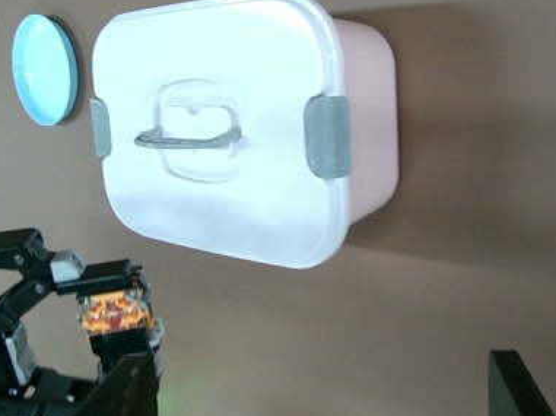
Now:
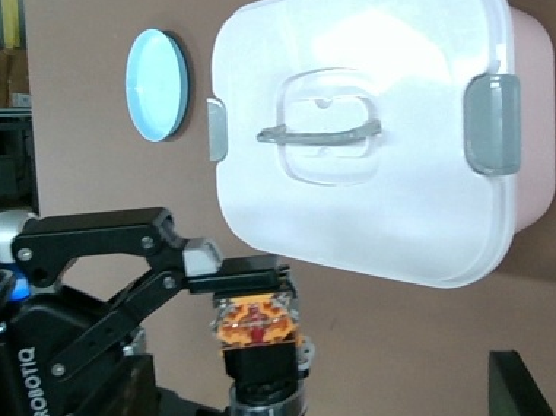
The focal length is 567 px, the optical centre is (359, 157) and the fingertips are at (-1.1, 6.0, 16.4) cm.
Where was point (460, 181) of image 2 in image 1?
[305, 182]
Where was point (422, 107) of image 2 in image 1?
[273, 119]
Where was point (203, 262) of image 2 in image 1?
[67, 270]
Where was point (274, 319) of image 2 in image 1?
[127, 310]
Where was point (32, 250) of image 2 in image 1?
out of view
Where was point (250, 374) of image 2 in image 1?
[111, 352]
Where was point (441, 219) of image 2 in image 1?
[291, 213]
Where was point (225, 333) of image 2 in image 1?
[88, 323]
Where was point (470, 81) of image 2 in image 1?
[309, 100]
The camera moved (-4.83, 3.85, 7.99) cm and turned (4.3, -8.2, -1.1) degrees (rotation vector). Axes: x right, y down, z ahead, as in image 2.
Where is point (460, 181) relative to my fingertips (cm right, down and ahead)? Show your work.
Same point in image 1: (305, 182)
Lens distortion: small
Without the rotation = (305, 182) rotated by (-4.3, 8.2, 1.1) degrees = (385, 225)
Shift in x = 385 - 460 = -75 px
Pixels from centre = 385 - 359 = 26 px
Depth = (focal length * move right - pixels from centre * move ahead) / shift = (567 * (-4.83) - 26 * 7.99) / (-75) = (-2738.61 - 207.74) / (-75) = -2946.35 / (-75) = 39.3 cm
Right of the camera = (x - centre x) * depth / focal length = (460 - 359) * 39.3 / 567 = 7.0 cm
Down from the camera = (y - centre y) * depth / focal length = (181 - 157) * 39.3 / 567 = 1.7 cm
From the fingertips = (right, down, depth) - fingertips = (7.0, 1.7, 39.3) - (-1.1, 6.0, 16.4) = (8.1, -4.3, 22.9) cm
Between the fingers? no
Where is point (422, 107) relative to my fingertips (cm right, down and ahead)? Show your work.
Same point in image 1: (273, 119)
Lens distortion: small
Without the rotation = (273, 119) rotated by (-4.3, 8.2, 1.1) degrees = (355, 161)
Shift in x = 355 - 422 = -67 px
Pixels from centre = 355 - 359 = -4 px
Depth = (focal length * move right - pixels from centre * move ahead) / shift = (567 * (-4.83) - (-4) * 7.99) / (-67) = (-2738.61 - (-31.96)) / (-67) = -2706.65 / (-67) = 40.4 cm
Right of the camera = (x - centre x) * depth / focal length = (422 - 359) * 40.4 / 567 = 4.5 cm
Down from the camera = (y - centre y) * depth / focal length = (107 - 157) * 40.4 / 567 = -3.6 cm
From the fingertips = (right, down, depth) - fingertips = (4.5, -3.6, 40.4) - (-1.1, 6.0, 16.4) = (5.6, -9.6, 24.0) cm
Between the fingers? no
